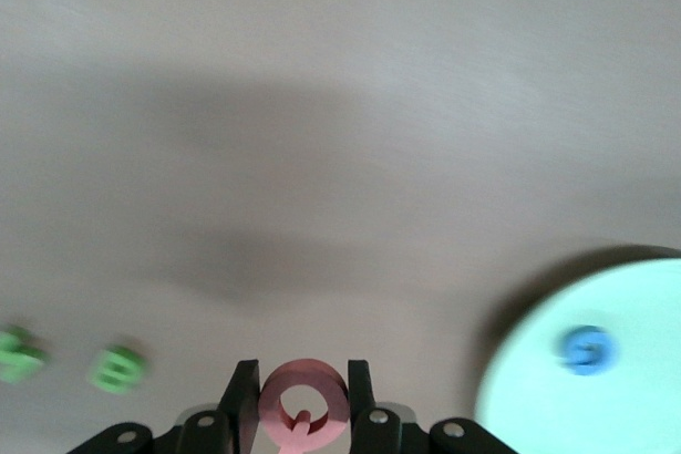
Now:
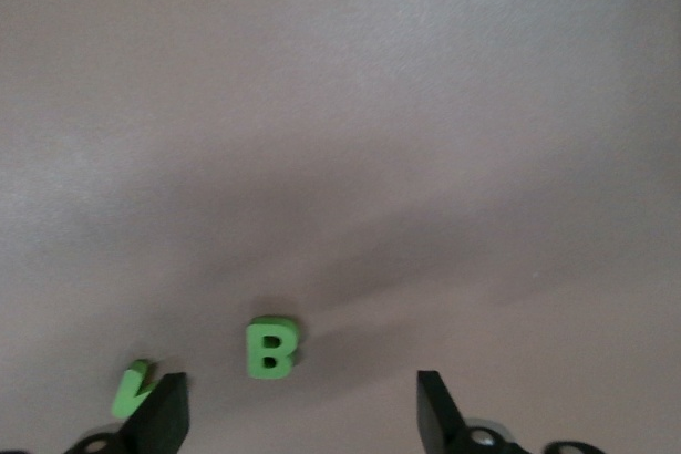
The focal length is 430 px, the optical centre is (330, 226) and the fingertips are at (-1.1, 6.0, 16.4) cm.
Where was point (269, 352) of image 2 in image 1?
[113, 374]
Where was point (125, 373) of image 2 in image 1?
[2, 334]
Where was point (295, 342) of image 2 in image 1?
[138, 377]
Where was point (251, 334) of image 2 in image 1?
[105, 357]
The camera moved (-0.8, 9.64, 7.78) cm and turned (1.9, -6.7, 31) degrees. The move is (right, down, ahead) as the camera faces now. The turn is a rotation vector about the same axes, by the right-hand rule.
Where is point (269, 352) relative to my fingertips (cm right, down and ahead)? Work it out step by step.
Match in image 1: (113, 374)
Lens distortion: small
Without the rotation = (113, 374) rotated by (-1.9, 6.7, -31) degrees = (274, 460)
Shift in y = 460 − 352 = 108 px
Pixels from centre = 460 − 226 = 234 px
Depth = (focal length × move down − pixels from centre × move ahead) / shift = (430 × 9.64 − 234 × 7.78) / 108 = (4145.2 − 1820.52) / 108 = 2324.68 / 108 = 21.5 cm
Right of the camera = (x − centre x) × depth / focal length = (269 − 330) × 21.5 / 430 = -3.0 cm
Down from the camera = (y − centre y) × depth / focal length = (352 − 226) × 21.5 / 430 = 6.3 cm
From the fingertips = (right, down, depth) − fingertips = (-3.0, 6.3, 21.5) − (-1.1, 6.0, 16.4) = (-1.9, 0.3, 5.1) cm
Between the fingers? no
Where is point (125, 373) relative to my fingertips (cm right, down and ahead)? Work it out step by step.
Match in image 1: (2, 334)
Lens distortion: small
Without the rotation = (2, 334) rotated by (-1.9, 6.7, -31) degrees = (167, 474)
Shift in y = 474 − 373 = 101 px
Pixels from centre = 474 − 226 = 248 px
Depth = (focal length × move down − pixels from centre × move ahead) / shift = (430 × 9.64 − 248 × 7.78) / 101 = (4145.2 − 1929.44) / 101 = 2215.76 / 101 = 21.9 cm
Right of the camera = (x − centre x) × depth / focal length = (125 − 330) × 21.9 / 430 = -10.4 cm
Down from the camera = (y − centre y) × depth / focal length = (373 − 226) × 21.9 / 430 = 7.5 cm
From the fingertips = (right, down, depth) − fingertips = (-10.4, 7.5, 21.9) − (-1.1, 6.0, 16.4) = (-9.3, 1.5, 5.5) cm
Between the fingers? no
